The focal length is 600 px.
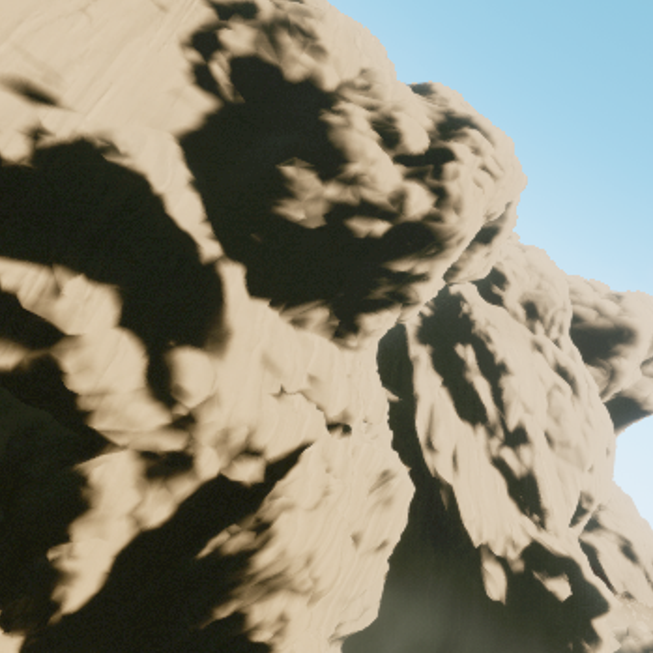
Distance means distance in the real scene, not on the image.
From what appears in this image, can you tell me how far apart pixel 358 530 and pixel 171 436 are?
15154mm

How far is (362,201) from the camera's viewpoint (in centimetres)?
3086

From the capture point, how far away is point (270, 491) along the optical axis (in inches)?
1087

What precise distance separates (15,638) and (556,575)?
112 ft

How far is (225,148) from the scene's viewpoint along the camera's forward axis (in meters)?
32.1

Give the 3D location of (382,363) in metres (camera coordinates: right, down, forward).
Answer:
(5.35, 3.12, 54.55)

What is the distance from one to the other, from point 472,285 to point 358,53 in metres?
29.6

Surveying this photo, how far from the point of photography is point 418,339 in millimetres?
53491

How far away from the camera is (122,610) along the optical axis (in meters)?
27.3

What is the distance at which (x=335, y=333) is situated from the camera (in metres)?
32.8

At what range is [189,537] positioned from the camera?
90.3 feet

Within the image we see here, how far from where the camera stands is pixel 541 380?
5437 cm

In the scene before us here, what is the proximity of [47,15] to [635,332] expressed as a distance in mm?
70348

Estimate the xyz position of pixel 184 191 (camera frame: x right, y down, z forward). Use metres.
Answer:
(-6.29, -6.31, 28.36)

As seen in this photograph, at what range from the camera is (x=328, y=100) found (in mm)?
34194

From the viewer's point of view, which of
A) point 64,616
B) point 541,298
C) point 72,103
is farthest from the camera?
point 541,298

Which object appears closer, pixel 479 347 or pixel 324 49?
pixel 324 49

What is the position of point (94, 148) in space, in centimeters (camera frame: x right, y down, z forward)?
(-997, -800, 2774)

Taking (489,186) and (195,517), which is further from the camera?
(489,186)

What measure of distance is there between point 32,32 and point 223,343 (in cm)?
1563

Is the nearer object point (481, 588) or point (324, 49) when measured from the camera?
point (324, 49)

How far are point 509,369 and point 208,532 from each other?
32.3 meters

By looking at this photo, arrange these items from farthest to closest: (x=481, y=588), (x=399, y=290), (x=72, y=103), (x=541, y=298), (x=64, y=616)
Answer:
(x=541, y=298), (x=481, y=588), (x=399, y=290), (x=72, y=103), (x=64, y=616)
